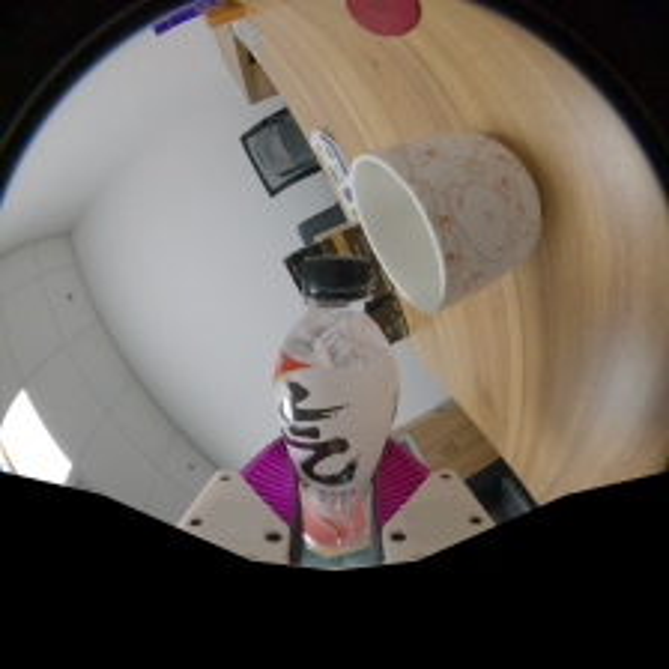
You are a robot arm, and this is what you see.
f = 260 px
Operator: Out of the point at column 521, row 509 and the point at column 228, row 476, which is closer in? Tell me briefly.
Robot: Looks like the point at column 228, row 476.
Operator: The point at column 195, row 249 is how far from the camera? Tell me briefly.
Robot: Approximately 1.49 m.
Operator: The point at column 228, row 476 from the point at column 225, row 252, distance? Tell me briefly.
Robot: roughly 1.70 m
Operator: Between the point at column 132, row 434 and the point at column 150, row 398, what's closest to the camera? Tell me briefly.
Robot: The point at column 132, row 434, I think.
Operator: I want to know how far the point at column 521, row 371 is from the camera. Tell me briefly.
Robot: Maybe 0.20 m.
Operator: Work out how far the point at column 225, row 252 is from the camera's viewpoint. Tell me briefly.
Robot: Close to 1.54 m.
